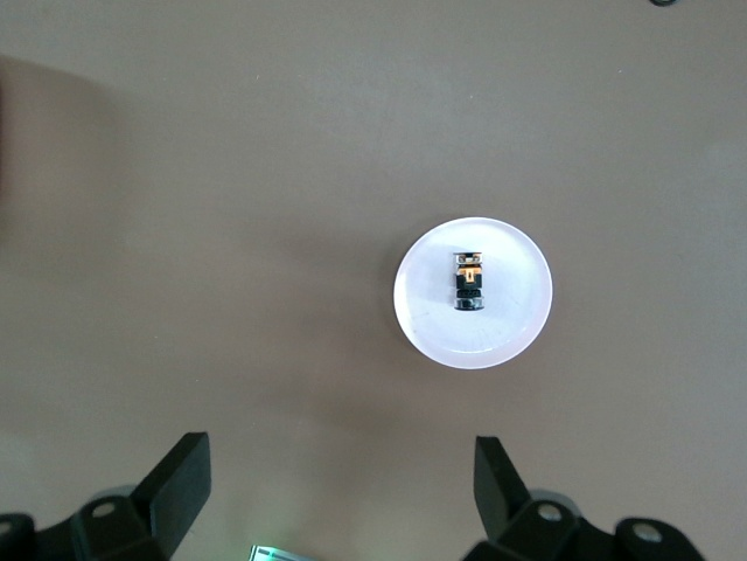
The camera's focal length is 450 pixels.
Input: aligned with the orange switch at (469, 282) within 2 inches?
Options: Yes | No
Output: No
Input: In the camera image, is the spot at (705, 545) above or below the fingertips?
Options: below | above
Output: below
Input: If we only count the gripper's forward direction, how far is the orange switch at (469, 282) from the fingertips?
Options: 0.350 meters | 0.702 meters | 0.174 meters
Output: 0.350 meters
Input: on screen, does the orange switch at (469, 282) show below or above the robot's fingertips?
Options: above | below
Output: above
